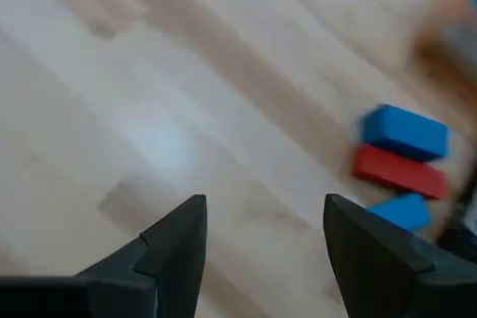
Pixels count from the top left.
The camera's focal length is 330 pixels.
Lengthwise, the blue block at [402, 132] comes in at around 66mm.
The blue block at [402, 132] has a width of 33mm.
Edge to edge, the red block at [382, 167] spans 25mm.
